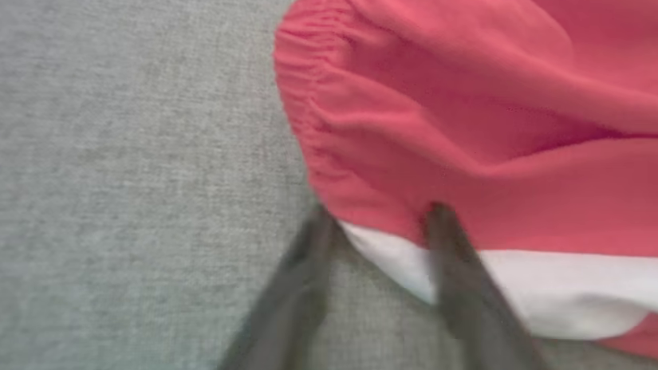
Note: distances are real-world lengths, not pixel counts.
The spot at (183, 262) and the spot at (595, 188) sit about 108 millimetres from each other.
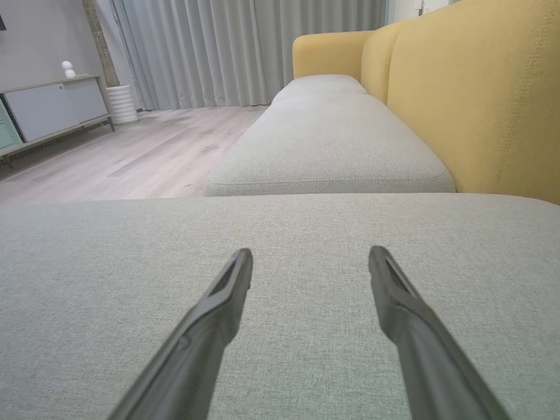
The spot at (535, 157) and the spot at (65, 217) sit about 782 millimetres from each other.
